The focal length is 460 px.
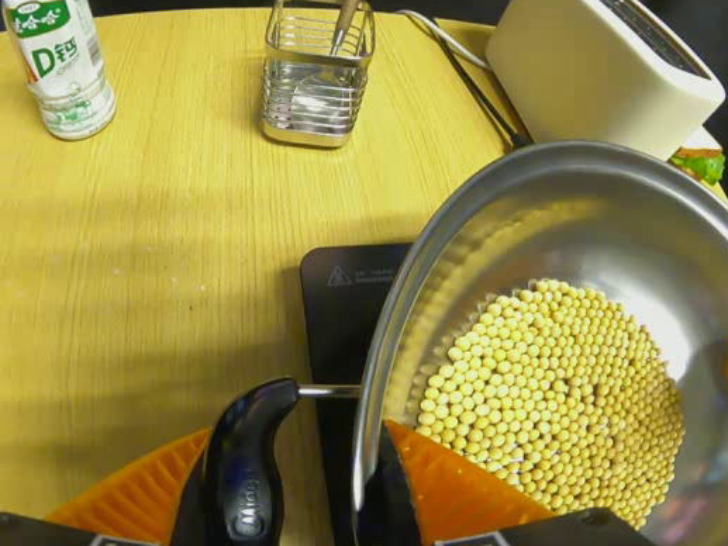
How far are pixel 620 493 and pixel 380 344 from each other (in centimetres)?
18.3

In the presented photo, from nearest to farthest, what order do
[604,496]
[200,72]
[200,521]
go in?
[200,521]
[604,496]
[200,72]

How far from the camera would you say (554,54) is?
0.331m

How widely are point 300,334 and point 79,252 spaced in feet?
0.541

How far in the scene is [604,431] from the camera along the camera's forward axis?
0.202 m

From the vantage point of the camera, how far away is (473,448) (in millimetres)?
185

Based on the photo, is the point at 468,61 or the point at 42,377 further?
the point at 468,61

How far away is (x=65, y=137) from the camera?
0.296 meters

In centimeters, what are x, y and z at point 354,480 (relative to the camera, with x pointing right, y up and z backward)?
(0.0, -6.2, -10.8)

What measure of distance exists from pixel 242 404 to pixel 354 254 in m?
0.139

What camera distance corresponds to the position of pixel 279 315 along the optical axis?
0.277 m

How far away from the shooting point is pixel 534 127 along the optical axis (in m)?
0.379

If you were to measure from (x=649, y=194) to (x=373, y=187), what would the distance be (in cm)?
20.2

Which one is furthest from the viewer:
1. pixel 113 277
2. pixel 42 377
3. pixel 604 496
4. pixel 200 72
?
pixel 200 72

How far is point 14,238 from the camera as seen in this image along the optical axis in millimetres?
255

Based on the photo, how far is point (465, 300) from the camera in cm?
20.6

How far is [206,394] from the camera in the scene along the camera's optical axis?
0.802ft

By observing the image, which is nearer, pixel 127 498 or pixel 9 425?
pixel 127 498

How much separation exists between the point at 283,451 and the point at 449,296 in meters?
0.141

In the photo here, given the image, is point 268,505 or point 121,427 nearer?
point 268,505

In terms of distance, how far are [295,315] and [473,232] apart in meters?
0.143

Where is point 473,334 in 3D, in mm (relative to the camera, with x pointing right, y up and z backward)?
(54, -34, -213)

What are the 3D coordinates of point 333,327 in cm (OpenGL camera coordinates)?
(-1.5, -3.1, -22.6)
